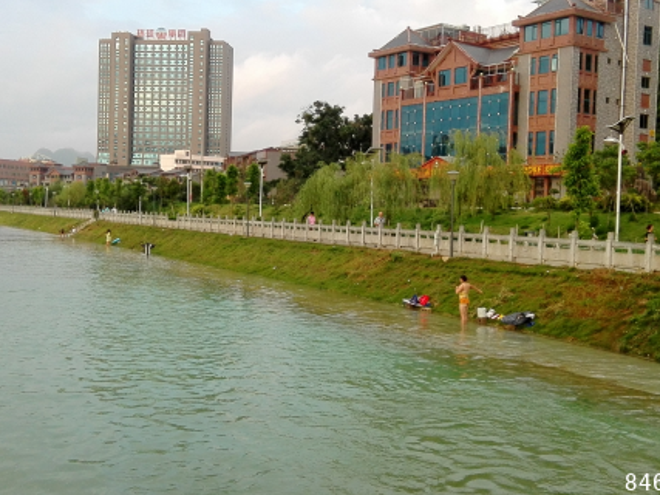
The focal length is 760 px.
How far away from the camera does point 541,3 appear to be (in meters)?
58.4

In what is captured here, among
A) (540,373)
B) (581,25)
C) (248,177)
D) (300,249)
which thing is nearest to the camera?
(540,373)

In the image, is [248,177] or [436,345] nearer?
[436,345]

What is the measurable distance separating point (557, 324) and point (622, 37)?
38.5m

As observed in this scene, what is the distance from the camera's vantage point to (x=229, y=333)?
24116mm

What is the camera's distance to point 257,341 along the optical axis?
2291cm

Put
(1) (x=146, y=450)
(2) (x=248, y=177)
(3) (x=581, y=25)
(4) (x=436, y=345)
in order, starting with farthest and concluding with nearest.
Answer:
(2) (x=248, y=177), (3) (x=581, y=25), (4) (x=436, y=345), (1) (x=146, y=450)

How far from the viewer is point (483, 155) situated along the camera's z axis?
4501 cm

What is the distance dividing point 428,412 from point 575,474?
3819 mm

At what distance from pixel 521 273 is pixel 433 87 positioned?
125 feet

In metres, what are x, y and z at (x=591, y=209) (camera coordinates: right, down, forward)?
(12.96, -1.88, 37.52)

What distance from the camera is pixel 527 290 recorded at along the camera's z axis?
88.8ft

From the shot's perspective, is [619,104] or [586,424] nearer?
[586,424]

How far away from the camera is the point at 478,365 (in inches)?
777

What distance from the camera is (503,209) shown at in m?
47.6

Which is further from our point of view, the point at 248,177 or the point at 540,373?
the point at 248,177

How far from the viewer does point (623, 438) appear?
13.7 m

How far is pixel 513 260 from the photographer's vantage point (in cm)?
2960

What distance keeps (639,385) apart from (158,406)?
1090 centimetres

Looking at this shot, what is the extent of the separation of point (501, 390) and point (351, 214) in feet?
114

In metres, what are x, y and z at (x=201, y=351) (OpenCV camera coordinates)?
(-3.53, 2.87, 21.00)

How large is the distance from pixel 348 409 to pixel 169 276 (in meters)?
29.2

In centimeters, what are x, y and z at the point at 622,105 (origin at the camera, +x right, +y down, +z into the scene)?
(2143, -1038, 5528)
